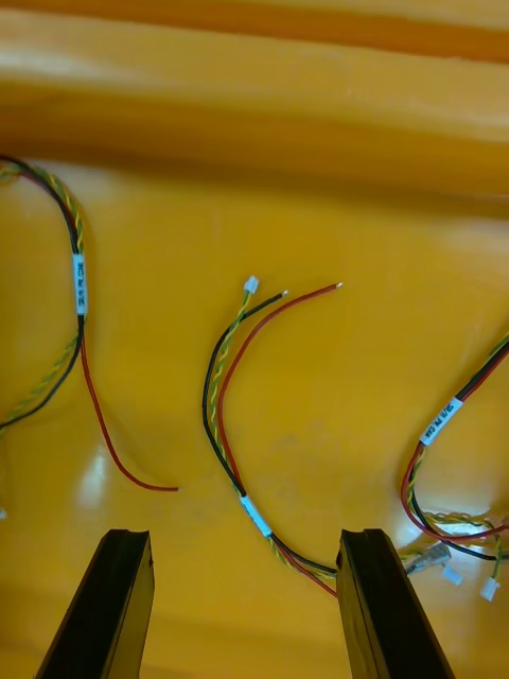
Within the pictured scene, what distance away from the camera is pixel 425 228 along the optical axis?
15.7 centimetres

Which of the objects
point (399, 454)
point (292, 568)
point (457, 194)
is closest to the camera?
point (457, 194)

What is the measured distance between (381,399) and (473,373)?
38 mm

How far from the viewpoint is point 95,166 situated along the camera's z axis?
15.9cm

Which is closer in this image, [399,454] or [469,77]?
[469,77]

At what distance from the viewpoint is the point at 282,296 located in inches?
6.63

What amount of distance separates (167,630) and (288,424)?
0.459 ft

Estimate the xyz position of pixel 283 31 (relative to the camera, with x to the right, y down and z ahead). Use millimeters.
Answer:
(8, -66, 89)

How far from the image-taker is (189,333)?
0.176 metres

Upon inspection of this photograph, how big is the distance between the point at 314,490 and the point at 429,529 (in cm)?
5.5

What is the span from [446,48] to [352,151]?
1.27 inches

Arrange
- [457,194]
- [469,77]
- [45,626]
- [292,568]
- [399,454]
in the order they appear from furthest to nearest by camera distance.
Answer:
[45,626], [292,568], [399,454], [457,194], [469,77]

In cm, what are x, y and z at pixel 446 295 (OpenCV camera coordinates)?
(7.9, -1.7, 16.3)

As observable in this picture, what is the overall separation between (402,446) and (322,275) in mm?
83

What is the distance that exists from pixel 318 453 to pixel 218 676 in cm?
15.0

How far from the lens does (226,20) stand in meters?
0.089

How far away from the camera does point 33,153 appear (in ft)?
0.521

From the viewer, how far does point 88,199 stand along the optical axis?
0.163 m

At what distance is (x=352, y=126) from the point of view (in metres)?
0.095

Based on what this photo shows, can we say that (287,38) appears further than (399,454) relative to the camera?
No

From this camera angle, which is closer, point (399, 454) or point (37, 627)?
point (399, 454)

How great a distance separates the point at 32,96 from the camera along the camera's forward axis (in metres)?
0.101

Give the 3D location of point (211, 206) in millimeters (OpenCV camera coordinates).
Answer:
(-13, -51, 161)
